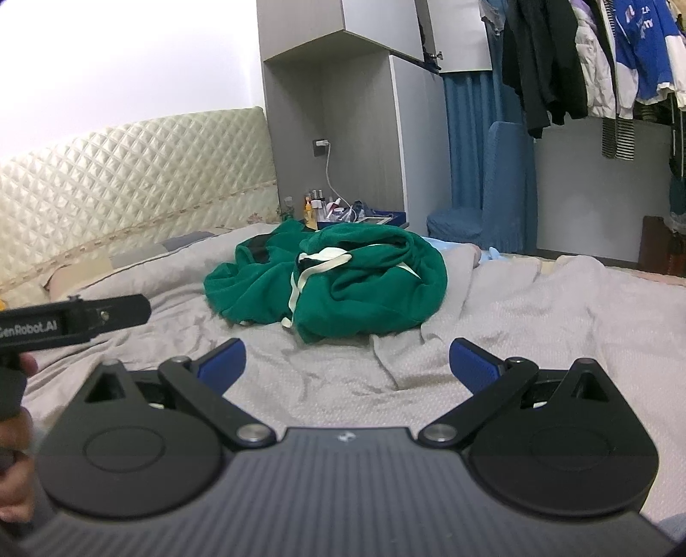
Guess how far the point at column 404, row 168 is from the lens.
1.46 m

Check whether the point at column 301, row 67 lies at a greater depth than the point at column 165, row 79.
yes

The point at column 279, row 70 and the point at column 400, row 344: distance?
1.43 m

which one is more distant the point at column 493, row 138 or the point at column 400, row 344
the point at column 493, row 138

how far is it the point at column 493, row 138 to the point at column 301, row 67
1.03 m

